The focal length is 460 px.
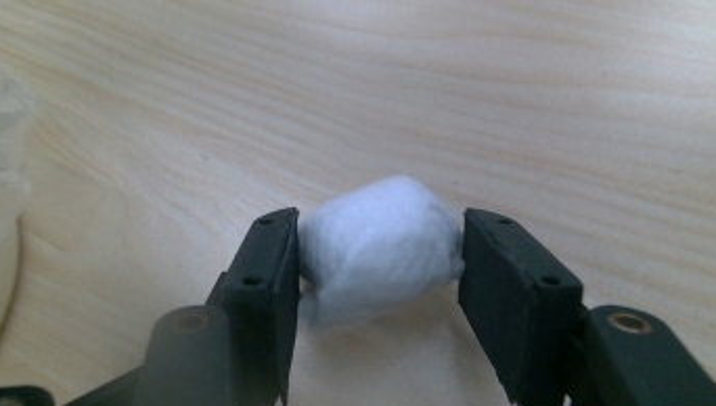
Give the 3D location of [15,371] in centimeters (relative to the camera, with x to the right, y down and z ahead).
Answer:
(-9.9, 4.9, 12.6)

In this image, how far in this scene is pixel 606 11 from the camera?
0.17m

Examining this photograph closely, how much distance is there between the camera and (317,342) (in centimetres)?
11.8

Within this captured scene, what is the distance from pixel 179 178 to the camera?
0.504ft

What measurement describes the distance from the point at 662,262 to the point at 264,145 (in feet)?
0.41

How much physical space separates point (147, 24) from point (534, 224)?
17.8 centimetres

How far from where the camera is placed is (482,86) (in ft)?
0.53

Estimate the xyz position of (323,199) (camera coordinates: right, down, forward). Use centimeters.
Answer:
(-1.1, -0.1, 14.4)

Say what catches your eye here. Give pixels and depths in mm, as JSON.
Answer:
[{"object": "white cotton ball", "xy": [379, 245], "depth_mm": 91}]

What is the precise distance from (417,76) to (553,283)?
0.358 feet

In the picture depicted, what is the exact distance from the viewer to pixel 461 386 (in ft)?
0.37

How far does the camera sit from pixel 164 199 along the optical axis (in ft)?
0.49

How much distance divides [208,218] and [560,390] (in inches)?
4.33

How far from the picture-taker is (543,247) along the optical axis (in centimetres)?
8.3

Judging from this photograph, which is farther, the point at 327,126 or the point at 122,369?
the point at 327,126

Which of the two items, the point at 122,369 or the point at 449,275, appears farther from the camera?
the point at 122,369

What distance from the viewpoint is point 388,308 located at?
0.10m

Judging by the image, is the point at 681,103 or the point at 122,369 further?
the point at 681,103
